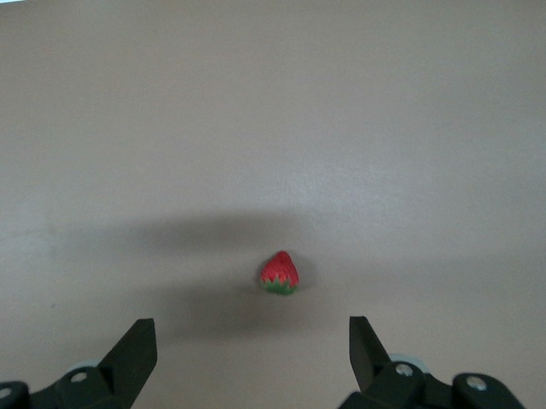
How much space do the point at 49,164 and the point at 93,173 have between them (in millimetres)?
43

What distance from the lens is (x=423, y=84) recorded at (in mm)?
301

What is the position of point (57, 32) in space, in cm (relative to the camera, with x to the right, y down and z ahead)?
(-20.3, -16.2, 30.5)

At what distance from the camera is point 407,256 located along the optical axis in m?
0.30

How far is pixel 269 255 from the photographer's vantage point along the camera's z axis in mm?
298

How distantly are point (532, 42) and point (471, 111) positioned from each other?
8.5 centimetres

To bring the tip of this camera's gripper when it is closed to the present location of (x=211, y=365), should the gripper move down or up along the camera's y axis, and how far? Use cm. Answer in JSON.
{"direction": "down", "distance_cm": 8.6}

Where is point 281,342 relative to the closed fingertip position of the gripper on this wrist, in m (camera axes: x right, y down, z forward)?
(0.016, 0.064, 0.134)

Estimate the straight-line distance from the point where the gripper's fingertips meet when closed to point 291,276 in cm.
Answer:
12.6

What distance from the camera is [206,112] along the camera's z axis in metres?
0.30

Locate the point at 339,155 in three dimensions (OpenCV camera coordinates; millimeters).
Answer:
(59, -46, 300)

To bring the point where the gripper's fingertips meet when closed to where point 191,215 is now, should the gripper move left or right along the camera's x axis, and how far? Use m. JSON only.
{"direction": "left", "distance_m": 0.065}

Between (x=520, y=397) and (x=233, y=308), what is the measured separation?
26.8 centimetres

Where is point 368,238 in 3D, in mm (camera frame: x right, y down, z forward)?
(85, 29, 297)

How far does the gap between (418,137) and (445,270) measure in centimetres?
12.3

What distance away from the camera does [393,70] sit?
301 mm

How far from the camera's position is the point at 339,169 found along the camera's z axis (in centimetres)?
30.0

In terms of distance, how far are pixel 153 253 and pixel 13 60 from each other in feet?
0.73

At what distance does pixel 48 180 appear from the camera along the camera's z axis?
30.1 cm

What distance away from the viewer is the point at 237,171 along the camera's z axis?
11.79 inches

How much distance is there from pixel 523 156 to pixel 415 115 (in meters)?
0.10

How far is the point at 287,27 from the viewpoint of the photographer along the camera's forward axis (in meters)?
0.30
